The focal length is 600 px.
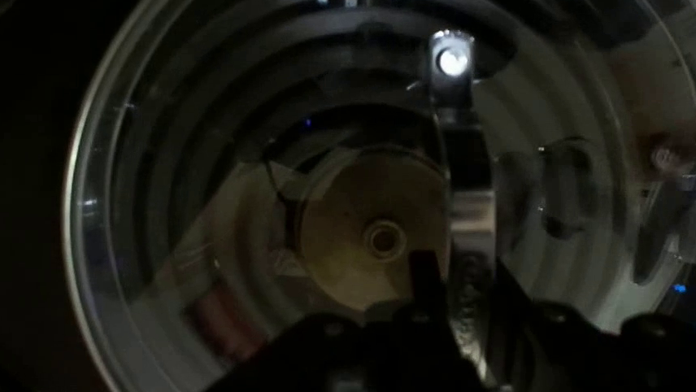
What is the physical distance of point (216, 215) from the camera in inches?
8.45

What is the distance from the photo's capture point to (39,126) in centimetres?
21.4

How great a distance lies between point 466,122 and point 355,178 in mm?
57

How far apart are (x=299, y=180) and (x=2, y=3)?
11.5 cm

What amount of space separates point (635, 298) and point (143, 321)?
187mm

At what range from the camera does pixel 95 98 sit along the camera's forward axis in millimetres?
203

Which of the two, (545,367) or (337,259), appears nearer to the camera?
(545,367)

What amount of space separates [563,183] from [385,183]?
0.210ft

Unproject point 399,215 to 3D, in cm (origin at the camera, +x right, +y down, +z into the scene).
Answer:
(1.8, 0.7, 21.0)

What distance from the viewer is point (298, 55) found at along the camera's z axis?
0.668ft

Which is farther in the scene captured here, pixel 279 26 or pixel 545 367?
pixel 279 26

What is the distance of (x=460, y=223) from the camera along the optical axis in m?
0.150

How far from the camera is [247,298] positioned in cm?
22.3

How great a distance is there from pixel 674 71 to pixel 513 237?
7.8 centimetres

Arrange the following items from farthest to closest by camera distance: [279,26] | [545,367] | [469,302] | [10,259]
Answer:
[10,259]
[279,26]
[469,302]
[545,367]

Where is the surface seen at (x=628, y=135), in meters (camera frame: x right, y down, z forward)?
(0.098, -0.021, 0.212)

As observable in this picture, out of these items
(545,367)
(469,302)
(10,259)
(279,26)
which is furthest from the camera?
(10,259)

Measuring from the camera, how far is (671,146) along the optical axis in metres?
0.215

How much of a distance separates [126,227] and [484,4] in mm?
146

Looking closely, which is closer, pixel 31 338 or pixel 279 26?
pixel 279 26

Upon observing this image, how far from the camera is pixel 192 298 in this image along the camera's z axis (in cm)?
22.3

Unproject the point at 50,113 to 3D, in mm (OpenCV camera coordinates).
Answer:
(-106, -29, 213)

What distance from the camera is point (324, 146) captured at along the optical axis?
8.27 inches
